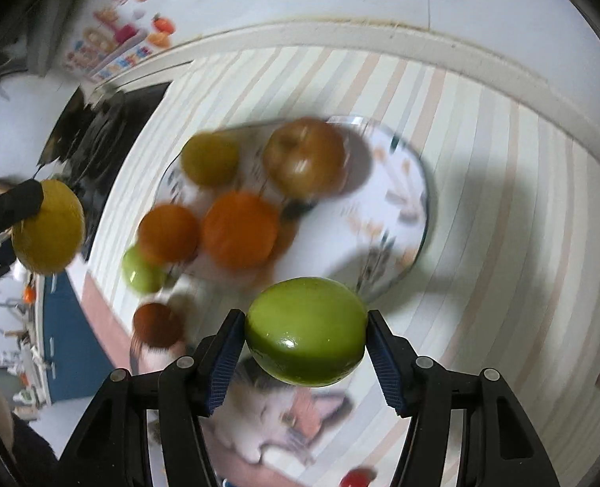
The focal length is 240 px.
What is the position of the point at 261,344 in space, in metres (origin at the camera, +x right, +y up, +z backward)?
(-0.016, -0.042, -0.094)

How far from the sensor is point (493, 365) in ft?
0.431

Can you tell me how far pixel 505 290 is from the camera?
0.463ft

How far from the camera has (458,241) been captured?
6.41 inches

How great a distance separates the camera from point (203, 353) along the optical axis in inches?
3.07

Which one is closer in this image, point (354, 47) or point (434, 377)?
point (434, 377)

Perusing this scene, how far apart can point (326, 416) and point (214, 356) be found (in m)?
0.151

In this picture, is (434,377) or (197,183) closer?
(434,377)

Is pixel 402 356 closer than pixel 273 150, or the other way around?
pixel 402 356

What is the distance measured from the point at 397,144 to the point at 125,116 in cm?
54.0

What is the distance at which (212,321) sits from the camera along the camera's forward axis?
0.723 ft

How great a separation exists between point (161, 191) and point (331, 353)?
256 mm

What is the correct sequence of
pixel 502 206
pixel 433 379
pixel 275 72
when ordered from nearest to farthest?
pixel 433 379, pixel 502 206, pixel 275 72

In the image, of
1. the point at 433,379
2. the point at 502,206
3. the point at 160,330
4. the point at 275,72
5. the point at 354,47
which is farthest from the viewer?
the point at 275,72

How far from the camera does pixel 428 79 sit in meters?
0.193

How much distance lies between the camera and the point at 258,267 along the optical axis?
7.88 inches

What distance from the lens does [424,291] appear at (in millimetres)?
165

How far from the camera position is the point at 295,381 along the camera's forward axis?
0.094 meters

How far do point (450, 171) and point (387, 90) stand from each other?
11.1 centimetres

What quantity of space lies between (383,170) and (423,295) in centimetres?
10.2

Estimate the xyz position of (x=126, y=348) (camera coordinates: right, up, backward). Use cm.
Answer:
(-25.1, -14.9, -26.3)

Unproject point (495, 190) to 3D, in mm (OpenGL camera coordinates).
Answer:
(167, 48, -157)

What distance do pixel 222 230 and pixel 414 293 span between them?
14.9 cm
